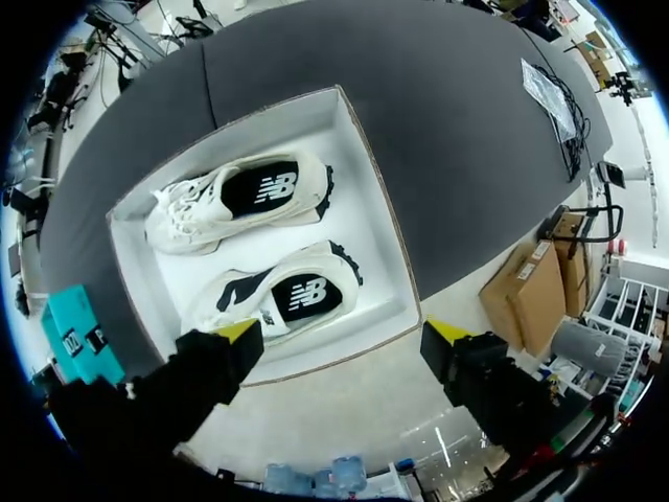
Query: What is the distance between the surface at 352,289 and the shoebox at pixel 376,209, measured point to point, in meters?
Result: 0.096 m
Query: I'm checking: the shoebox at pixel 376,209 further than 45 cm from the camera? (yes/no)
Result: No
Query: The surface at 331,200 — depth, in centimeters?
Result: 31.1 cm
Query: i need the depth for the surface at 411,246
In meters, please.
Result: 0.335 m
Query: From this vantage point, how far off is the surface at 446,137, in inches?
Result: 12.6 in
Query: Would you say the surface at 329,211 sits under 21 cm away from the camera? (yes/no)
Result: No
